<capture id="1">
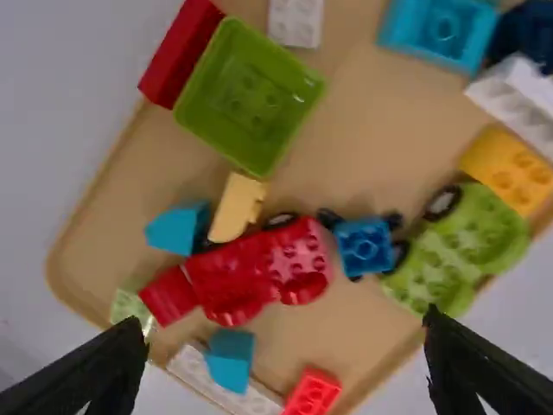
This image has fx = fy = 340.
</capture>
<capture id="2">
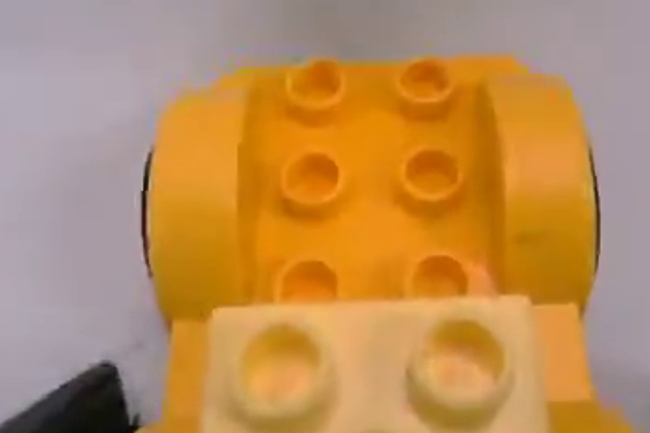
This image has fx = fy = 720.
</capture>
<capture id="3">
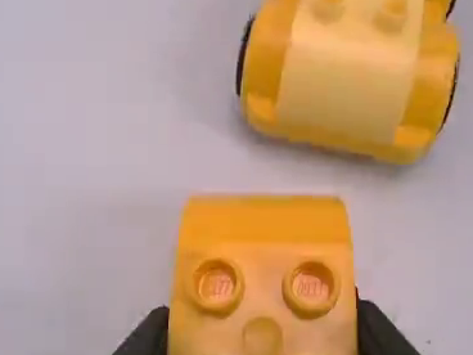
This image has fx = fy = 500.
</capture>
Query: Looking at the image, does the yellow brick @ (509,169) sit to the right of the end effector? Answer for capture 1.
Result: yes
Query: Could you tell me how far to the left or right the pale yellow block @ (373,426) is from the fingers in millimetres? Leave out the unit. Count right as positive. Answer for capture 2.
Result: -4
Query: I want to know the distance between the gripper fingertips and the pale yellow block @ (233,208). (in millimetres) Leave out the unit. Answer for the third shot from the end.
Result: 130
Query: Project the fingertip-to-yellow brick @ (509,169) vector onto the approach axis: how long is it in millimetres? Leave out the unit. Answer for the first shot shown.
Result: 129
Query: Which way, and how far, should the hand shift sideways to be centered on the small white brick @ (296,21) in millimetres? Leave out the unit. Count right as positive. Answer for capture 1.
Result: +7
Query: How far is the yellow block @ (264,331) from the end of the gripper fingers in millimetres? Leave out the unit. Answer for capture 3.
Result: 10
